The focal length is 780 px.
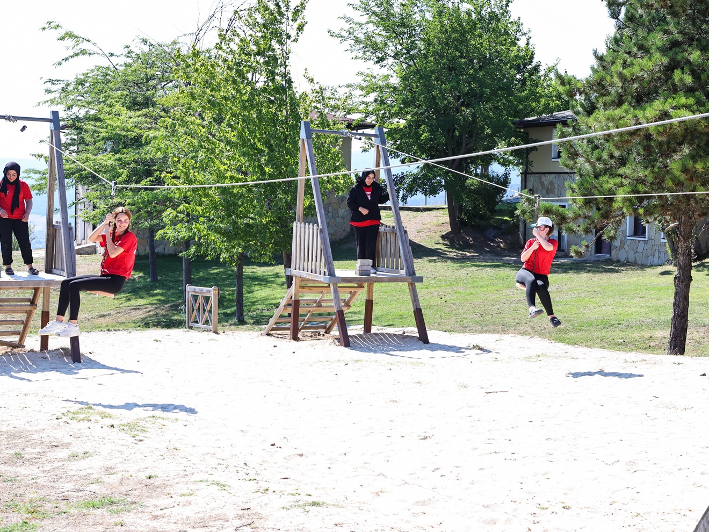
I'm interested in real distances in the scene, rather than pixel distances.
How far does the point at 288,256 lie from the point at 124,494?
18535 mm

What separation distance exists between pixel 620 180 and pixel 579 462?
22.8ft

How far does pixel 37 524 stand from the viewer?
473cm

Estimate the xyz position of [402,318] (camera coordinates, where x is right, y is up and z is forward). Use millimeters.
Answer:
(1213, -1351, 19937)

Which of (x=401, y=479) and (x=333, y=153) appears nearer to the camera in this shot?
(x=401, y=479)

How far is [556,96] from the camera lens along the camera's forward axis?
1793 inches

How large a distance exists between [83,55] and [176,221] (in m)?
10.3

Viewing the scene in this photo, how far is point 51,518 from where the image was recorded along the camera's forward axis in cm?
485

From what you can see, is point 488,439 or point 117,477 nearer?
point 117,477

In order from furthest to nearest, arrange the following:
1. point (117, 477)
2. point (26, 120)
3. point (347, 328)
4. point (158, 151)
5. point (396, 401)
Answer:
point (158, 151) → point (347, 328) → point (26, 120) → point (396, 401) → point (117, 477)

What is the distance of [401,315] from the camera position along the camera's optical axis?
20.4 m

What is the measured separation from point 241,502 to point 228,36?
19.0m

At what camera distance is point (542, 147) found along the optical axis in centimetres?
3661

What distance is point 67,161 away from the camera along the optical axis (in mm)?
28635

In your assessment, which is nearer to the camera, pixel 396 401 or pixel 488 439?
pixel 488 439

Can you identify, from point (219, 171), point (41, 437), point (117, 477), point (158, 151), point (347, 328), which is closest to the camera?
point (117, 477)

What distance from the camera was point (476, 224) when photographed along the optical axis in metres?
37.8

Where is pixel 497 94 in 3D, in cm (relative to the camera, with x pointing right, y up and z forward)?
(671, 805, 3672)

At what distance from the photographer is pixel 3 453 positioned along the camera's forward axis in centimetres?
637

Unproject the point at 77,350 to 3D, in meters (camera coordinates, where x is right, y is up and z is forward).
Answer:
(-4.14, -1.26, 11.57)

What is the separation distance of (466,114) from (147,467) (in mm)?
32727

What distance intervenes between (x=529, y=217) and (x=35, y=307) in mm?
8654

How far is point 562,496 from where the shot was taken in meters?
5.78
